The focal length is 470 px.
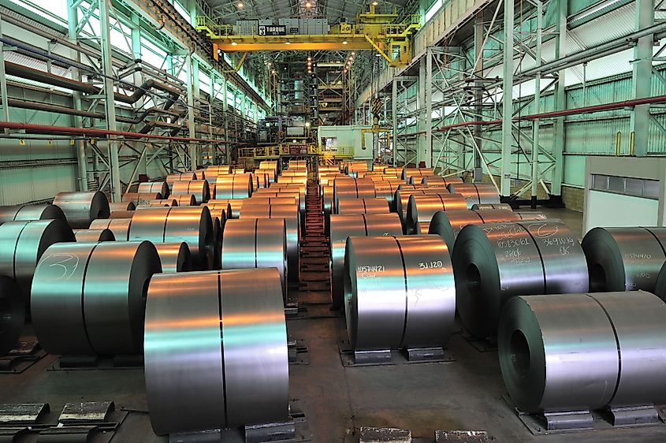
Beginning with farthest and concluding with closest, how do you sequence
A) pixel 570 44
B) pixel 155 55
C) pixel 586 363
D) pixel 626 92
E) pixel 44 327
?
1. pixel 155 55
2. pixel 570 44
3. pixel 626 92
4. pixel 44 327
5. pixel 586 363

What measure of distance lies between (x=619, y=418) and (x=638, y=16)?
9.66m

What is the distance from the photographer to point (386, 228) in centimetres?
709

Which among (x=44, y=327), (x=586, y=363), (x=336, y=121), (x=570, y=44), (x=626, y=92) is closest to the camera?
(x=586, y=363)

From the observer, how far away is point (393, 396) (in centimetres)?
451

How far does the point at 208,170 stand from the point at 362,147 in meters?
16.6

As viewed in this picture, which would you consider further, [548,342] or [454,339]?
[454,339]

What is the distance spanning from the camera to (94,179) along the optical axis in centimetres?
1650

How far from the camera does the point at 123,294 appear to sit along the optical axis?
16.6ft

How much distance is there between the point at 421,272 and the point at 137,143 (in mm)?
19306

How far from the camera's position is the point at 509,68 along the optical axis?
13891mm

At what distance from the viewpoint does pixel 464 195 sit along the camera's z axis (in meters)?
11.2

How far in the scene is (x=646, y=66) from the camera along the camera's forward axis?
9844 millimetres

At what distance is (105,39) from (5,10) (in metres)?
3.17

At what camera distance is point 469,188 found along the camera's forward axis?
11.4 metres

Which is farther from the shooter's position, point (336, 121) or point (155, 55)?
point (336, 121)

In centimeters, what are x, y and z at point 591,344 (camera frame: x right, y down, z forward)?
(213, 102, 386)

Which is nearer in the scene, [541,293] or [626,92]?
[541,293]

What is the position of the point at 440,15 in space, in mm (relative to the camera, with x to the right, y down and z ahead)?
(5361, -10232, 23250)

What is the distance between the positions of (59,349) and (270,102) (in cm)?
6026

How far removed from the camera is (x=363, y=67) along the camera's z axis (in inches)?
2021

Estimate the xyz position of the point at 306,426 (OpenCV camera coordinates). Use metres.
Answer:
(-0.22, 1.77, 4.03)

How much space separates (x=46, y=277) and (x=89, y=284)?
1.62ft
